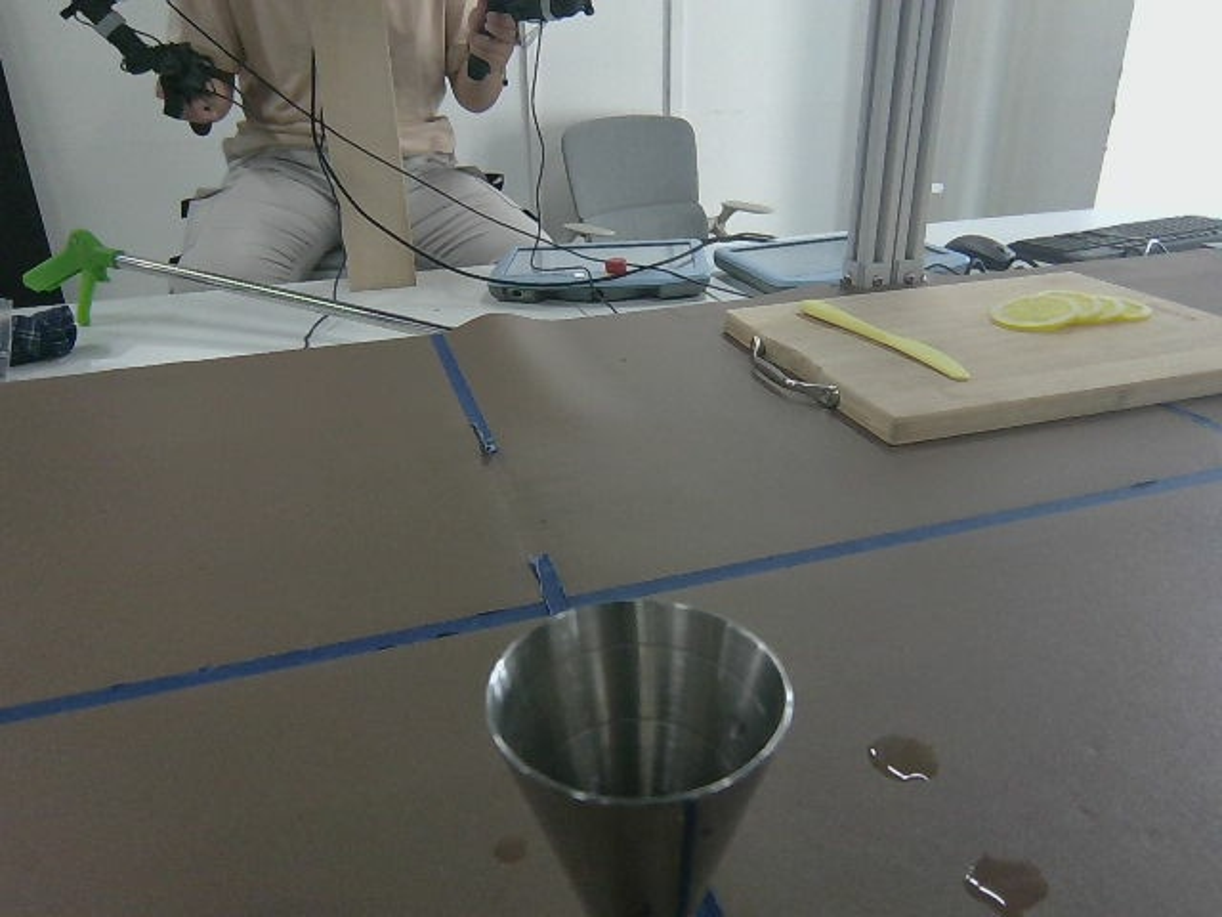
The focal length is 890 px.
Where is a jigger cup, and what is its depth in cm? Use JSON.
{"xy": [638, 715], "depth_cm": 16.2}
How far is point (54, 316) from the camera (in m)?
1.02
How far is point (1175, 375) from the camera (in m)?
0.53
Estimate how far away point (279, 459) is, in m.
0.50
